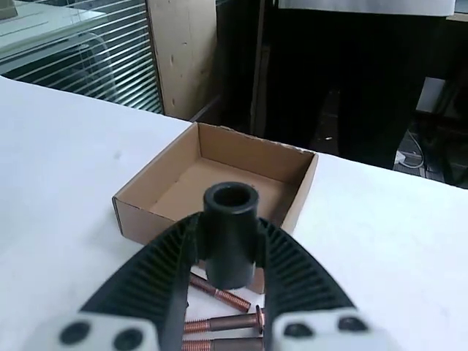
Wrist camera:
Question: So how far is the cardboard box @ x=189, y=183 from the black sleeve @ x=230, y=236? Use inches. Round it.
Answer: roughly 11in

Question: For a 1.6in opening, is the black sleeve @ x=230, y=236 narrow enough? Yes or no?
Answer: yes

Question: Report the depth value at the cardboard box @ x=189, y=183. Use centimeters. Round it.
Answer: Estimated at 39cm.

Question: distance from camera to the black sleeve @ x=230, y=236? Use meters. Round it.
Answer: Approximately 0.12m.

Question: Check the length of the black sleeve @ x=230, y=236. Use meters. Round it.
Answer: I'd put the black sleeve @ x=230, y=236 at 0.04m.

